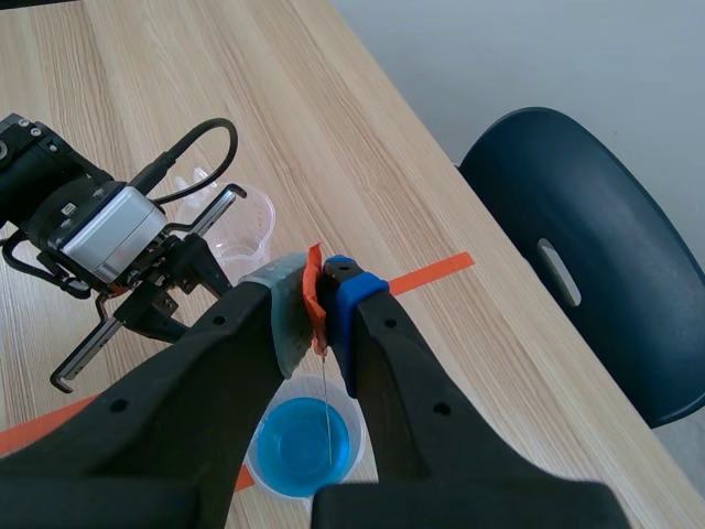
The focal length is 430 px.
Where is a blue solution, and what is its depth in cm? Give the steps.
Pixel: (292, 440)
Opposite edges: (303, 398), (303, 496)
Span in pixels = 496 - 398 = 98 px
Real span ≈ 8.0 cm
Distance = focal length * real span / span in pixels = 430 * 8.0 / 98 = 35.1 cm
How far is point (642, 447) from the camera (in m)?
0.44
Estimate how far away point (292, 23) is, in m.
0.72
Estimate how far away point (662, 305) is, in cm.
48.4
